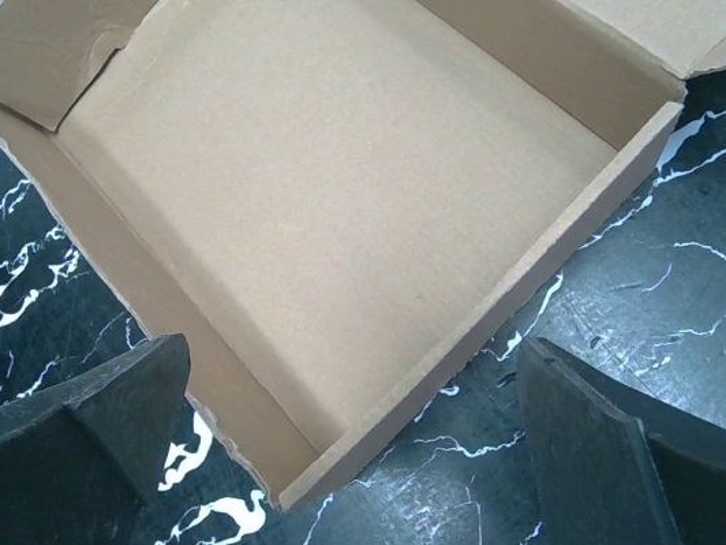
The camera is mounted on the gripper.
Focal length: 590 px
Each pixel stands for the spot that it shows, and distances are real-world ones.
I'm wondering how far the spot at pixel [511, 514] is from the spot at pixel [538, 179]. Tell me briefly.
approx 13.5 cm

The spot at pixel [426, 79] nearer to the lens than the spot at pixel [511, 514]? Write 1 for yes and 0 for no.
0

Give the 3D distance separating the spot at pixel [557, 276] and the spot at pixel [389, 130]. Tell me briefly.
Estimated: 10.0 cm.

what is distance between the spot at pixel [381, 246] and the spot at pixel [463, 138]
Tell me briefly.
Straight line: 6.0 cm.

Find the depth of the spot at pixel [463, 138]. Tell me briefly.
Somewhere near 26.0 cm.

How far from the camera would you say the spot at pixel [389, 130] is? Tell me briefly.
About 27.2 cm from the camera.

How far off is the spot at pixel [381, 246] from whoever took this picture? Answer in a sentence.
The spot at pixel [381, 246] sits about 26.2 cm away.

